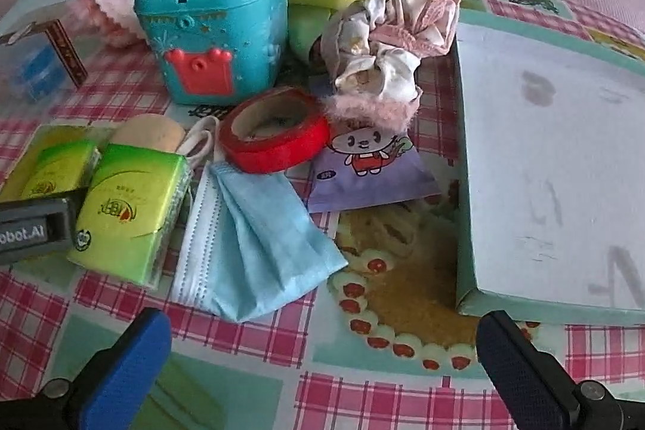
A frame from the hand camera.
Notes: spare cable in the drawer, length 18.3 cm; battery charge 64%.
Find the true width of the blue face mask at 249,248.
6.9 cm.
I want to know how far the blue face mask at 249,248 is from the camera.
15.1 cm.
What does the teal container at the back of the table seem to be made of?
It seems to be made of plastic.
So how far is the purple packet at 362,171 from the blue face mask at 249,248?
6.5 cm.
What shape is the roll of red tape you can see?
A round ring
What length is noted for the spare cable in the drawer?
The spare cable is noted as 18.3 cm long.
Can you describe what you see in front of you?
A table with a pink checked, patterned cover holds a folded blue face mask, a roll of red tape, green-yellow packets, a purple packet with a cartoon character, a teal container, a scrunchie and a white board or box lid, with gripper fingers at the bottom edge.
